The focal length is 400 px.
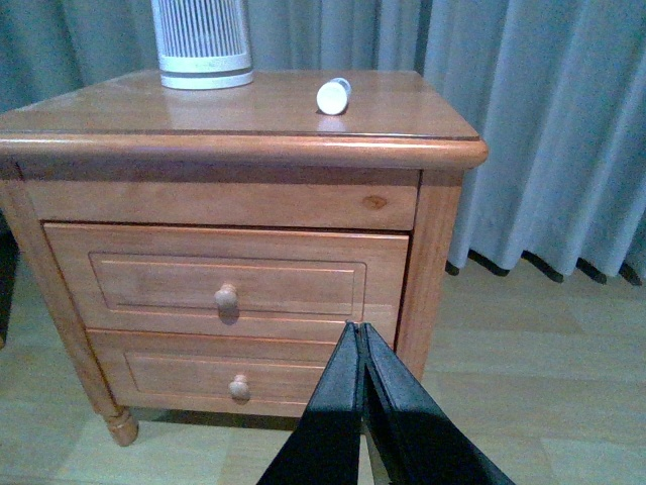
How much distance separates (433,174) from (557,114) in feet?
2.060

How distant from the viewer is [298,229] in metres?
0.395

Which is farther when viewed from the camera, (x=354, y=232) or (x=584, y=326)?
(x=584, y=326)

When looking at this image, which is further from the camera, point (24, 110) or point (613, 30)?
point (613, 30)

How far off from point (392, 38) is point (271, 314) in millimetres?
576

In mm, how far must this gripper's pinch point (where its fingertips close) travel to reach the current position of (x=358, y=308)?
341

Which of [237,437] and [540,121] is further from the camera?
[540,121]

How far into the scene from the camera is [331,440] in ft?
0.206

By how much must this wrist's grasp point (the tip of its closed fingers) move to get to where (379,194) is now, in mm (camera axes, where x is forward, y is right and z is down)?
(263, 42, -70)

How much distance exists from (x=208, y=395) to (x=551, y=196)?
0.858 metres

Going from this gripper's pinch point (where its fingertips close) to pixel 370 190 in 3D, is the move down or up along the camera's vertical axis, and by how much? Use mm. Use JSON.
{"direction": "up", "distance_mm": 73}

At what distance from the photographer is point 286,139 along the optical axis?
1.105 feet

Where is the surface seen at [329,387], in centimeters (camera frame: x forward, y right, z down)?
(7.5, 0.1, 2.6)

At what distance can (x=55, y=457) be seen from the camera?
2.029 ft

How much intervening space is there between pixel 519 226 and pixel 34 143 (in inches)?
36.78

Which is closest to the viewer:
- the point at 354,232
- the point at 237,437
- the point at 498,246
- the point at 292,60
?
the point at 354,232

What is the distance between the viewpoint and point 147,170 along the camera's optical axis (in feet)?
1.194

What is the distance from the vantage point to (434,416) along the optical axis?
0.068m

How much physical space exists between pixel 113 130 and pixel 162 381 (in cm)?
33.3

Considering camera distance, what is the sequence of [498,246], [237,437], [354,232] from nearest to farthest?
1. [354,232]
2. [237,437]
3. [498,246]

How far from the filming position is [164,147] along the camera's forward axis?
1.123 ft

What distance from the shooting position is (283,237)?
39.5cm

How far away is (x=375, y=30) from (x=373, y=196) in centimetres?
53.3

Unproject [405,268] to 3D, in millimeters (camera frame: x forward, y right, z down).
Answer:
(415, 84, 22)

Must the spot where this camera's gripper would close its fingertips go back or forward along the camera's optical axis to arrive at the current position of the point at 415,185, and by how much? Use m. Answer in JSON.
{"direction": "forward", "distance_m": 0.256}

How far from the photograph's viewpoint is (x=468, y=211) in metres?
0.929

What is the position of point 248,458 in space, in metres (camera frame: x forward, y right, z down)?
(0.621, -0.116, 0.328)
